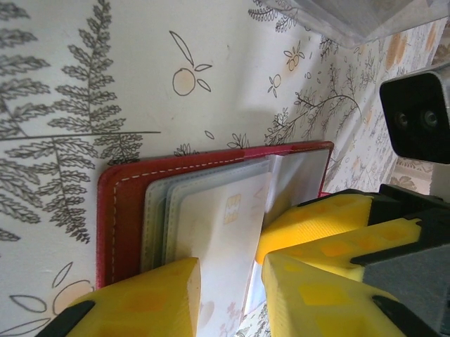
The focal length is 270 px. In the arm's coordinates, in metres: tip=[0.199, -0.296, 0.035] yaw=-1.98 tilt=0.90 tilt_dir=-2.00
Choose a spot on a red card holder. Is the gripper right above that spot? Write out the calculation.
Red card holder: pixel (124, 182)
Spot straight below the gripper: (207, 253)
Error right in the image ≈ -0.023 m
Error up in the image ≈ 0.039 m
Image right, in the arm's axes = (cos(yaw), sin(yaw)) = (cos(-1.98), sin(-1.98)) = (-0.398, -0.917)
Image up, in the arm's axes = (-sin(yaw), cos(yaw)) = (0.917, -0.398)
Move = error right × image right + error up × image up = -0.023 × (-0.398, -0.917) + 0.039 × (0.917, -0.398) = (0.045, 0.006) m
New position = tip + move = (0.199, -0.296) + (0.045, 0.006) = (0.244, -0.290) m
Length of the move = √(0.045² + 0.006²) = 0.045 m
Lined up (within 0.02 m)? 0.045 ≥ 0.02, so no
